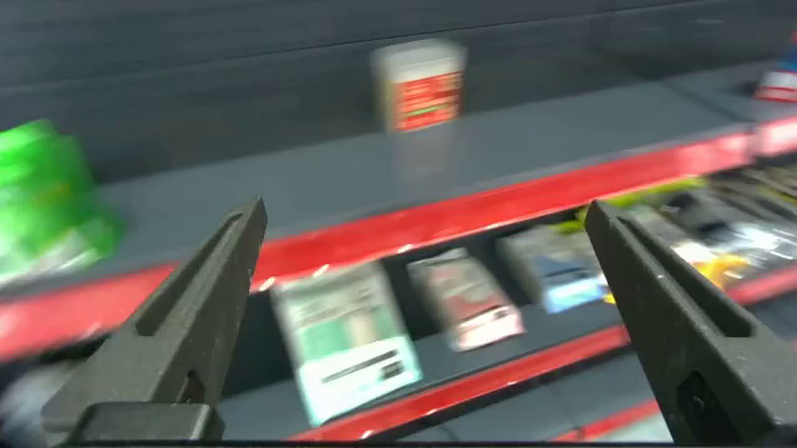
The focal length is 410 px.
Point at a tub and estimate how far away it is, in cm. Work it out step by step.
Location: (420, 85)
Edge pixels: (416, 42), (430, 126)
Size in pixels = √((430 − 416)² + (126 − 42)²) = 85 px
Physical size ≈ 10.1 cm
Depth = focal length × physical size ÷ size in pixels = 410 × 10.1 ÷ 85 = 48.7 cm
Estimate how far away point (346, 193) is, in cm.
40.3
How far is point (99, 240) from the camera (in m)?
0.346
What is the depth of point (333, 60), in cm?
59.1
